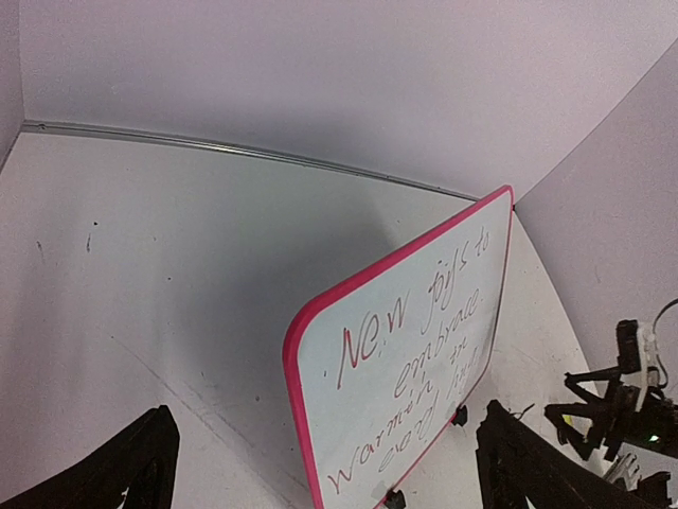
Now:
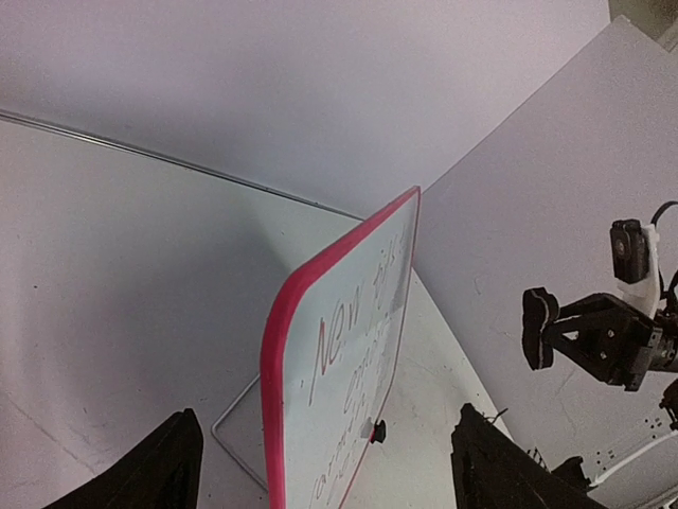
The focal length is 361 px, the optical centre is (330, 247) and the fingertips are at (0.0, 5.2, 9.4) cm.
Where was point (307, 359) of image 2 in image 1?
[329, 357]
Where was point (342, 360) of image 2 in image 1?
[383, 355]
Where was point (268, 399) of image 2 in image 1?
[289, 384]
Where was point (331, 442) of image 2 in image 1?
[376, 419]
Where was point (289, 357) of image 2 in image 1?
[305, 358]
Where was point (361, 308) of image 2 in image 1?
[408, 313]
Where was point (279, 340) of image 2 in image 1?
[291, 348]
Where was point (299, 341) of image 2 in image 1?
[316, 346]
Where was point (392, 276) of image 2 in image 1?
[465, 278]
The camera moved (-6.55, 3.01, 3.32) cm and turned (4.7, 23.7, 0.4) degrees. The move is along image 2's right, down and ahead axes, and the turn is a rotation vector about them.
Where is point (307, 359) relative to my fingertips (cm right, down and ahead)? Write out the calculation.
In image 1: (329, 357)
Lens distortion: small
With the camera's turn undone = (329, 357) rotated by (-4.7, -23.7, -0.4) degrees = (169, 403)
Disparity in x = 169 - 307 = -138 px
Pixels from centre = 169 - 330 = -161 px
Depth = (focal length · move right - pixels from centre · move ahead) / disparity = (361 · (-6.55) - (-161) · 3.32) / (-138) = (-2364.55 - (-534.52)) / (-138) = -1830.03 / (-138) = 13.3 cm
Right of the camera = (x - centre x) · depth / focal length = (307 - 330) · 13.3 / 361 = -0.8 cm
Down from the camera = (y - centre y) · depth / focal length = (359 - 247) · 13.3 / 361 = 4.1 cm
From the fingertips = (right, down, depth) - fingertips = (-0.8, 4.1, 13.3) - (0.0, 5.2, 9.4) = (-0.8, -1.1, 3.9) cm
Would closing now pinch that exact spot? no
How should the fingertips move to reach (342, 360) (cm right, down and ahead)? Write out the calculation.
In image 1: (383, 355)
Lens distortion: small
With the camera's turn undone = (383, 355) rotated by (-4.7, -23.7, -0.4) degrees = (231, 392)
Disparity in x = 231 - 342 = -111 px
Pixels from centre = 231 - 330 = -99 px
Depth = (focal length · move right - pixels from centre · move ahead) / disparity = (361 · (-6.55) - (-99) · 3.32) / (-111) = (-2364.55 - (-328.68)) / (-111) = -2035.87 / (-111) = 18.3 cm
Right of the camera ≈ 0.7 cm
Down from the camera ≈ 5.9 cm
From the fingertips = (right, down, depth) - fingertips = (0.7, 5.9, 18.3) - (0.0, 5.2, 9.4) = (0.7, 0.7, 8.9) cm
Would closing now pinch that exact spot? no
